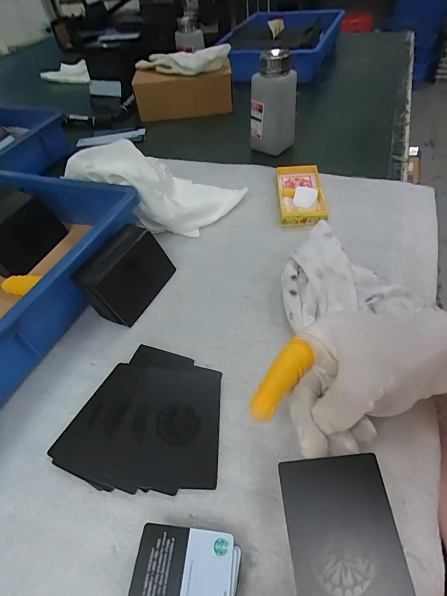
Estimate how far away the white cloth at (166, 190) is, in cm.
40.9
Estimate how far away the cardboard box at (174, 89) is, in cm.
64.1
